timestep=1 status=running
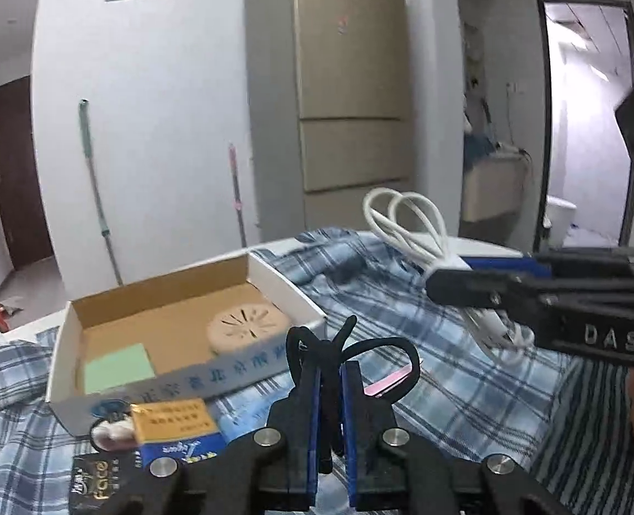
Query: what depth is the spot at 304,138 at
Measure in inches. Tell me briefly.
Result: The depth is 42.2 inches.
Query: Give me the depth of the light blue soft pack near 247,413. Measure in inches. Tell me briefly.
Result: Looks like 7.5 inches.
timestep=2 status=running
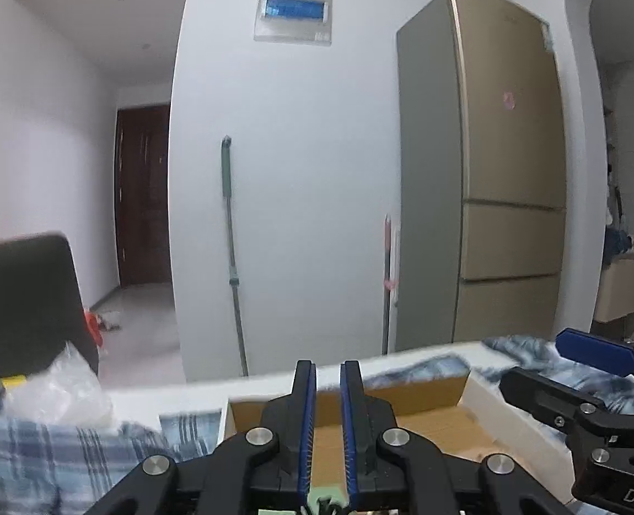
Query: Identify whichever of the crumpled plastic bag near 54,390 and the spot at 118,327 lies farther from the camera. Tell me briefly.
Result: That's the spot at 118,327.
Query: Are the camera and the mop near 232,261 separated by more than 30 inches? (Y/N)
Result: Y
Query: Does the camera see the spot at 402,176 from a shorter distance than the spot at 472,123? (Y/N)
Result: N
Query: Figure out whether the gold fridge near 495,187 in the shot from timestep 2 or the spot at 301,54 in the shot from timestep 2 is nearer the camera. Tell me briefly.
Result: The gold fridge near 495,187 in the shot from timestep 2 is nearer.
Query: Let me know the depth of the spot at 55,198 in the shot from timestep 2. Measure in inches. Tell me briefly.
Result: Its depth is about 82.6 inches.
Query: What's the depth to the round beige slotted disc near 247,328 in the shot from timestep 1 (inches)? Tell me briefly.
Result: 12.3 inches from the camera.
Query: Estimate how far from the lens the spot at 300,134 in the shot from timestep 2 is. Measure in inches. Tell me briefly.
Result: Roughly 51.0 inches.
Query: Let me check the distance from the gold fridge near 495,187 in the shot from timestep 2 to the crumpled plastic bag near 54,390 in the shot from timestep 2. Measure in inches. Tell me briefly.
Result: I get 45.2 inches.
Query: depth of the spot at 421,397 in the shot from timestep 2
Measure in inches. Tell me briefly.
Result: Maybe 11.7 inches.
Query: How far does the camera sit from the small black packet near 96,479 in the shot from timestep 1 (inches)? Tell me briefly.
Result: Roughly 5.5 inches.
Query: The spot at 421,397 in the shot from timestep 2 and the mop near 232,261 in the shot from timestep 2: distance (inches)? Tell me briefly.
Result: The distance is about 42.8 inches.
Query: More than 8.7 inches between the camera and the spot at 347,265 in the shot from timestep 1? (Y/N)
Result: Y
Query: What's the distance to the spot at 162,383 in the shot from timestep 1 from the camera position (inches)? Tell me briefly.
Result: About 8.5 inches.
